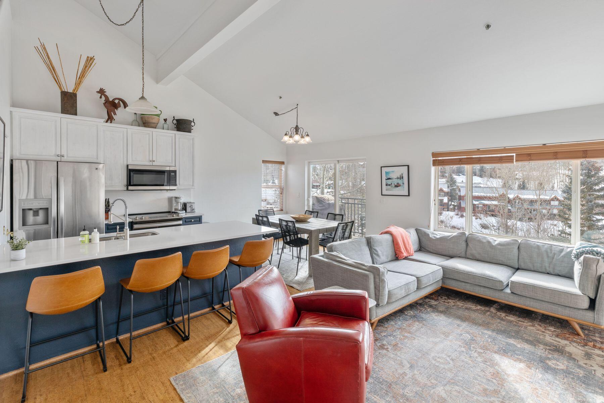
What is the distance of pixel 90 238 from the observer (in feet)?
8.64

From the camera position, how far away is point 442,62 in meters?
3.21

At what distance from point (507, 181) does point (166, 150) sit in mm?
5341

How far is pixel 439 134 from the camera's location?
4574mm

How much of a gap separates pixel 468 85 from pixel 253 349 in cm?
367

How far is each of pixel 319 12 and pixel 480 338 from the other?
3.58 meters

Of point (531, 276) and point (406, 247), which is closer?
point (531, 276)

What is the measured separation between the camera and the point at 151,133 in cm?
479

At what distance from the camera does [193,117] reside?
5.58m

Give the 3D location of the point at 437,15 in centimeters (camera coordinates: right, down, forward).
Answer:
(125, -172, 267)

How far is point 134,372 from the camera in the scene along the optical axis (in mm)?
2145

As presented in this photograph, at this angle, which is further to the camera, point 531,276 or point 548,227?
point 548,227

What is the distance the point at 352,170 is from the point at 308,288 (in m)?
3.08

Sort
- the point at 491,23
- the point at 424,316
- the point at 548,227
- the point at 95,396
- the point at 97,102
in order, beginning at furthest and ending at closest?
the point at 97,102, the point at 548,227, the point at 424,316, the point at 491,23, the point at 95,396

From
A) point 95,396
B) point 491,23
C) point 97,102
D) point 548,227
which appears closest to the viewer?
point 95,396

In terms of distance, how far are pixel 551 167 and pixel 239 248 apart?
4.09m

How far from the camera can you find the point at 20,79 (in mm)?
3943

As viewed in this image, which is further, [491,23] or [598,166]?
[598,166]

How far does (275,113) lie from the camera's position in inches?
220

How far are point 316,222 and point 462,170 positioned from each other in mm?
2428

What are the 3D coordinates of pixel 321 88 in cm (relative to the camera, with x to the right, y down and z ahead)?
(29, -172, 439)

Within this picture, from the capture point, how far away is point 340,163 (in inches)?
248

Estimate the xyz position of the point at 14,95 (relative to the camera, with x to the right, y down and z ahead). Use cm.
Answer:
(-388, -143, 390)
